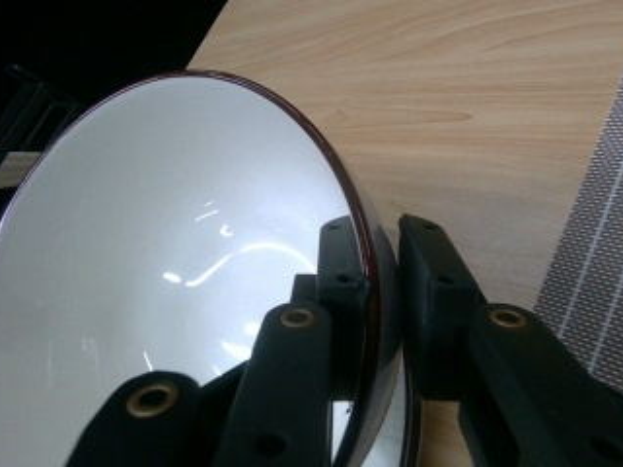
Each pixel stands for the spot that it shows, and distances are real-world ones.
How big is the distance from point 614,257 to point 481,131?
92 mm

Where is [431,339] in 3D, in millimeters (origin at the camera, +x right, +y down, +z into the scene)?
(22, 20, 77)

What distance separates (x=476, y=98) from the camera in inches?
8.89

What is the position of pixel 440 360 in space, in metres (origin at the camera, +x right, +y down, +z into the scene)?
(0.024, 0.024, 0.077)

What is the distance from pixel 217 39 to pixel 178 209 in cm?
39.0

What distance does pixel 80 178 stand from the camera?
184 mm

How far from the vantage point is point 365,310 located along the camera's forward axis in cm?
7.9

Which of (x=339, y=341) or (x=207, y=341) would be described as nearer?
(x=339, y=341)

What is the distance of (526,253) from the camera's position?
0.565 ft

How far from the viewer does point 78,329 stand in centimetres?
19.4

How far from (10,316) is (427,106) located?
0.23 meters

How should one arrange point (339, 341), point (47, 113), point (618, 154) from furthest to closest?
point (47, 113) → point (618, 154) → point (339, 341)

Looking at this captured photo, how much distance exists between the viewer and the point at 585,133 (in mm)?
178

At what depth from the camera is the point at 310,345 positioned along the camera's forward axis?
65mm

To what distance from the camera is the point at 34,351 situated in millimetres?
185

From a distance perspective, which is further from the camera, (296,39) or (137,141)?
(296,39)

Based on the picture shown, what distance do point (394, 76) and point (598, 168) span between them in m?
0.15

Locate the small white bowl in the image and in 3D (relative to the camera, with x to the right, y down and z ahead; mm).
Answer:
[168, 263], at (-66, 14, 201)
